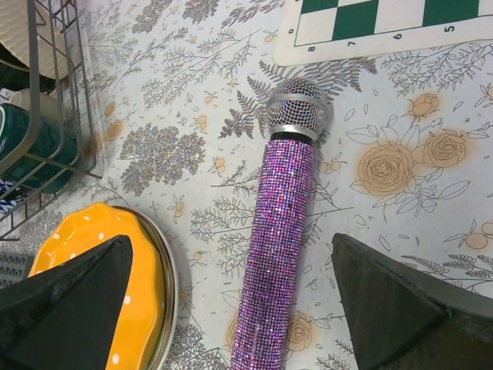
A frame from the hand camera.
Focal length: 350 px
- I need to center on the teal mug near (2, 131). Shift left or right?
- Left
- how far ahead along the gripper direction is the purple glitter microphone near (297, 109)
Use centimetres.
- 14.2 cm
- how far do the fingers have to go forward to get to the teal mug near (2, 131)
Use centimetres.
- 21.0 cm
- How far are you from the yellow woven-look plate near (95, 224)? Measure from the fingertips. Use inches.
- 10.2 in
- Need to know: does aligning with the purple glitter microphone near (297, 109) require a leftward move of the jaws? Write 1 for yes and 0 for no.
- 0
